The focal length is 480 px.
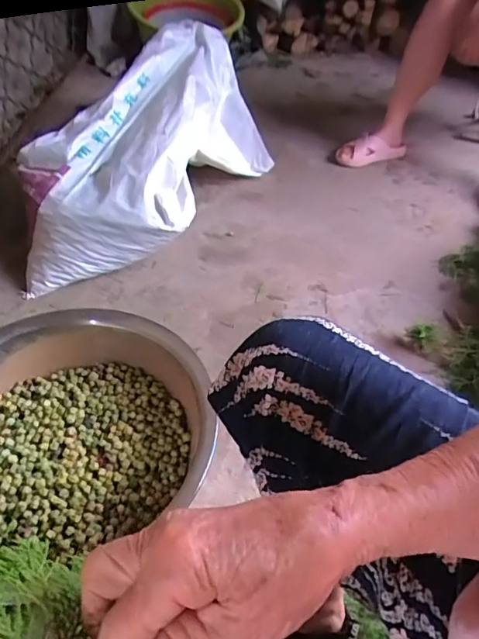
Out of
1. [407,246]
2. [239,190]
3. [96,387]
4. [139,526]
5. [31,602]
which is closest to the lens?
[31,602]

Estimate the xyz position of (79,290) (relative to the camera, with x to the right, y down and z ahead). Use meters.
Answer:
(-0.356, -0.065, 1.065)

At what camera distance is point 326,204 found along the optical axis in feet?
4.25

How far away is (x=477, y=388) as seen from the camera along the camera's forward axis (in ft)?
2.82

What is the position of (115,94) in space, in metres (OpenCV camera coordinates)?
(-0.293, -0.529, 1.129)

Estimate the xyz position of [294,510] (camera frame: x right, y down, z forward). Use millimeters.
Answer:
(25, 85, 214)

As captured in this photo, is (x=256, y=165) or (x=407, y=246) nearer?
(x=407, y=246)

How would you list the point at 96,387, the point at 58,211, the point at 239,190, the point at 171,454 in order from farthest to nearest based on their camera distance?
the point at 239,190, the point at 58,211, the point at 96,387, the point at 171,454

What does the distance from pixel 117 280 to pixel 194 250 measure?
0.632 ft

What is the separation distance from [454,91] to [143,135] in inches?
49.67

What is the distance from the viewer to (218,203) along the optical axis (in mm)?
1298

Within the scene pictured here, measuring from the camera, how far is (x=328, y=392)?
396mm

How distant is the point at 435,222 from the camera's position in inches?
48.86

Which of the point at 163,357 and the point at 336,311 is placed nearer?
the point at 163,357

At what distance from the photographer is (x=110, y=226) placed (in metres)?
1.00

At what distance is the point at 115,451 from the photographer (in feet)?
2.48

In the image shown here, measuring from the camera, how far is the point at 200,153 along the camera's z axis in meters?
1.23

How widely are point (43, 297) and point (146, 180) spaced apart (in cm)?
34.1

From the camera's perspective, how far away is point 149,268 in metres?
1.13

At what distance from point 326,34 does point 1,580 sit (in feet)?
7.82

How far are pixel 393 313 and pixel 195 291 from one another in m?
0.43

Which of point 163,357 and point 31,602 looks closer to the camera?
point 31,602

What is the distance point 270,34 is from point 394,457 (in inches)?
77.84
